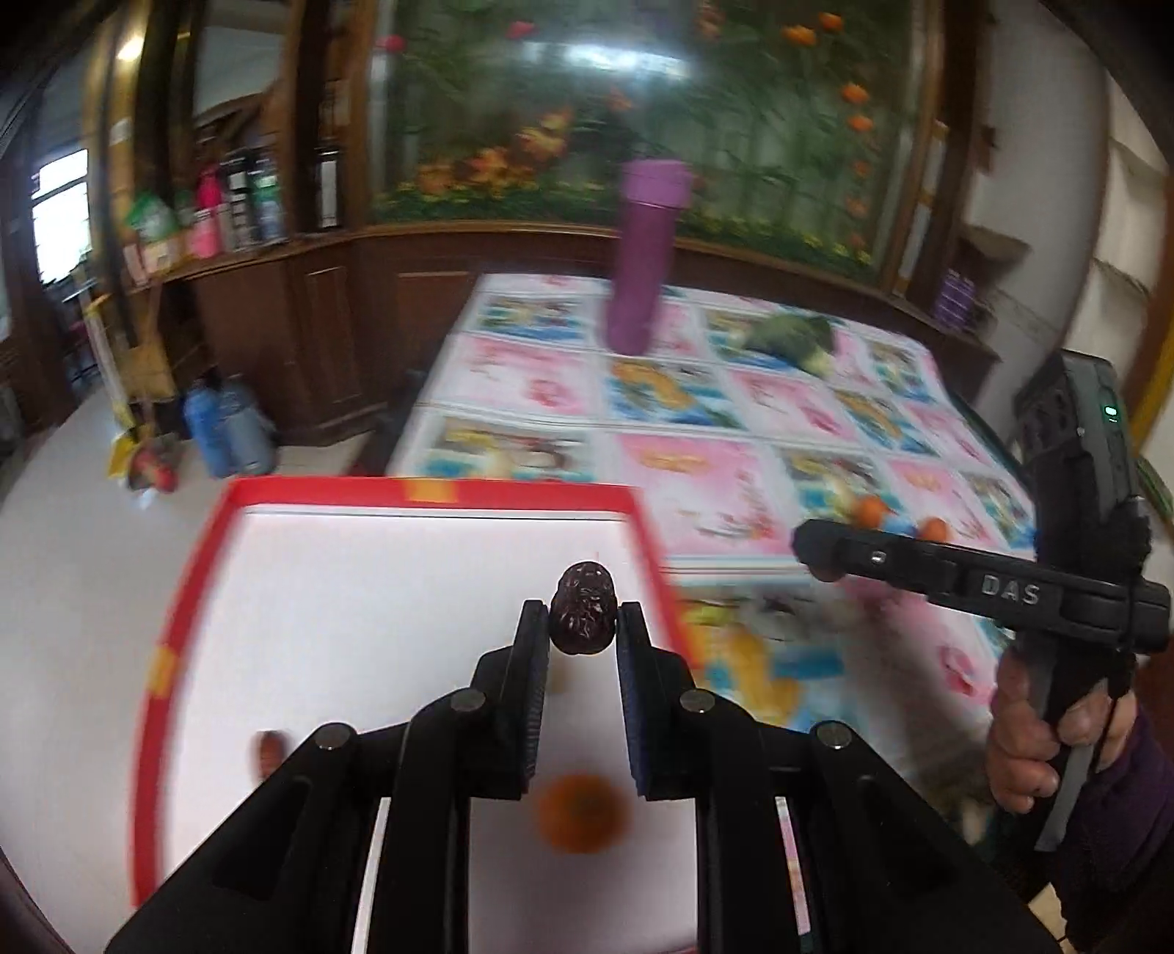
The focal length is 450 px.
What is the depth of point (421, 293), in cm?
125.2
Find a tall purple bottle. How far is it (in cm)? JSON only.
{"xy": [646, 257], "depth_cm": 41.4}
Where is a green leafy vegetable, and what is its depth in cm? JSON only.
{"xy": [793, 338], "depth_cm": 51.8}
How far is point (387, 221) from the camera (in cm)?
112.1
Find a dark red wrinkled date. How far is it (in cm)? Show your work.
Position in the image: (582, 624)
Opposite edges: (583, 561), (583, 654)
Apparent span = 654 - 561 = 93 px
Physical span ≈ 2.7 cm
Distance = focal length · physical span / apparent span = 450 · 2.7 / 93 = 13.1 cm
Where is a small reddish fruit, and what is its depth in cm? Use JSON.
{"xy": [268, 752], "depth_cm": 13.5}
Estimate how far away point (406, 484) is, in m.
0.255
